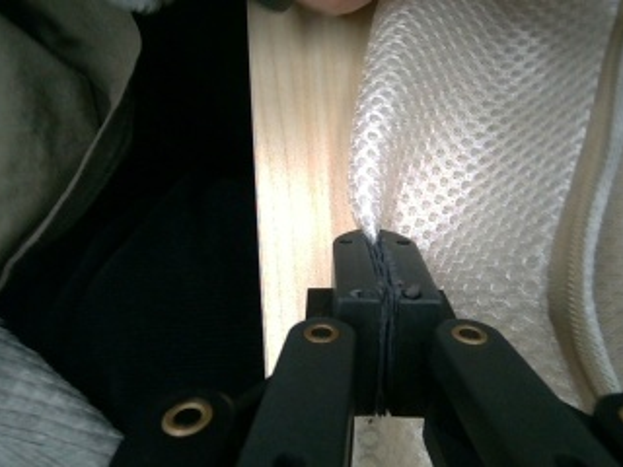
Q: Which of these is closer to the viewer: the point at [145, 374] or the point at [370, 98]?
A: The point at [370, 98] is in front.
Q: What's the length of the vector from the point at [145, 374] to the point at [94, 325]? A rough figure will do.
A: They're about 4 centimetres apart.
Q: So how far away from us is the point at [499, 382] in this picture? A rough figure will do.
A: It's roughly 6 centimetres from the lens.
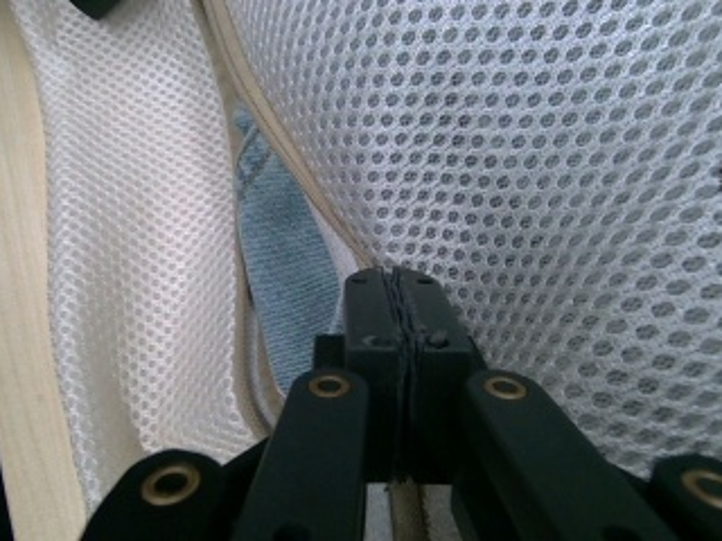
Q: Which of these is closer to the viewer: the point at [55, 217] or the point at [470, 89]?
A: The point at [470, 89] is in front.
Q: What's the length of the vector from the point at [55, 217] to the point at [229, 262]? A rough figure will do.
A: They're about 7 centimetres apart.
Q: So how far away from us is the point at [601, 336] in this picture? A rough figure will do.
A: It's roughly 9 centimetres from the lens.
